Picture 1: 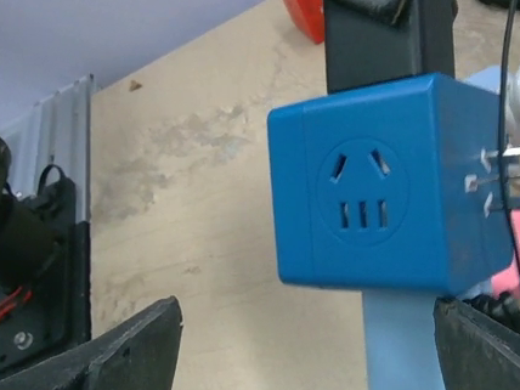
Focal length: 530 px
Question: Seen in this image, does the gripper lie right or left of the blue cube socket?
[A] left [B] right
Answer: [A]

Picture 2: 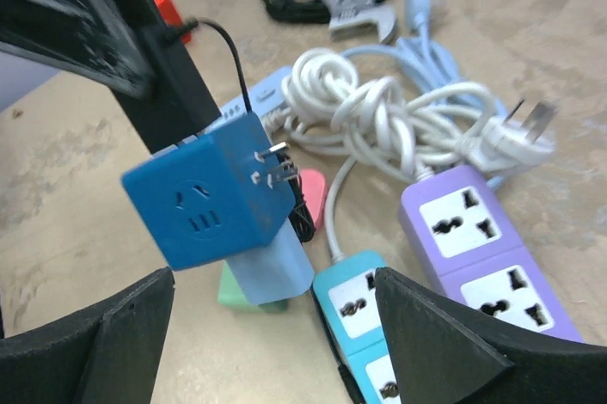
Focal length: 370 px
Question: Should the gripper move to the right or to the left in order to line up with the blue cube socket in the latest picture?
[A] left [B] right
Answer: [A]

